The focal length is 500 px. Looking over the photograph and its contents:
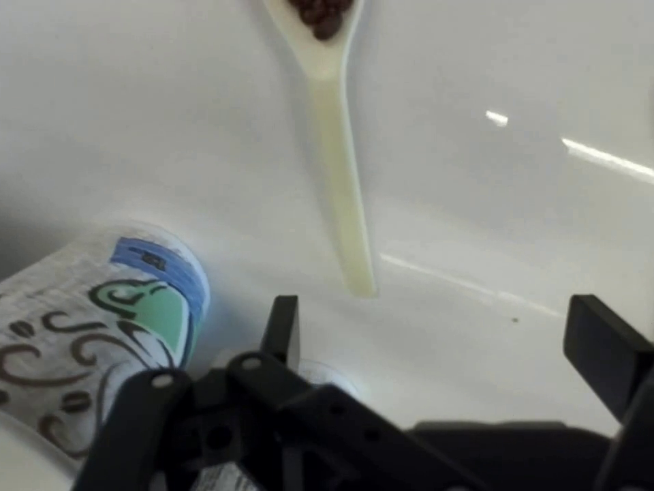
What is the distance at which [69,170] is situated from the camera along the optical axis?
8.07 inches

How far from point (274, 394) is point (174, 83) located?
12.9 cm

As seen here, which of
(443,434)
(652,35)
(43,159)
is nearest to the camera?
(443,434)

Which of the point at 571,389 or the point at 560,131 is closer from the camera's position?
the point at 560,131

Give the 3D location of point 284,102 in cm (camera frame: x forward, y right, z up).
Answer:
(18.2, -1.5, 5.2)

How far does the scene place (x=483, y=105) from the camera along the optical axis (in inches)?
6.89

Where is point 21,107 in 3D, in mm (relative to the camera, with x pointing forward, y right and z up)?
(195, -117, 53)

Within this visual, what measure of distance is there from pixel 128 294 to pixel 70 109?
0.079 metres

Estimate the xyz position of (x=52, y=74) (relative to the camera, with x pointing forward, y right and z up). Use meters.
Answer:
(0.187, -0.101, 0.063)

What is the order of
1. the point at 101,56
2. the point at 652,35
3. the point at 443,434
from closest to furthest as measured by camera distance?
the point at 443,434
the point at 652,35
the point at 101,56

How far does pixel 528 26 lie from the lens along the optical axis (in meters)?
0.162

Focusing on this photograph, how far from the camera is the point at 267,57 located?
0.576ft

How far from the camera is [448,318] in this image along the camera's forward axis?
8.58 inches

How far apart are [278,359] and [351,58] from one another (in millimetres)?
107

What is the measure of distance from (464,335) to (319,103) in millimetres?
119

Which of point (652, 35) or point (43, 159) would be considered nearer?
point (652, 35)

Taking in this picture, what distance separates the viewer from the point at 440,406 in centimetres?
24.2

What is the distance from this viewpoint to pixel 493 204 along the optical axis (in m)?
0.191

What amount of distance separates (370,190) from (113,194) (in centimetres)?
10.5

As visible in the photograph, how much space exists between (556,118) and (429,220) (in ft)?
0.191

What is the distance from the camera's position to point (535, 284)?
205 mm

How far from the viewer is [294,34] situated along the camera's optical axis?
16.5cm
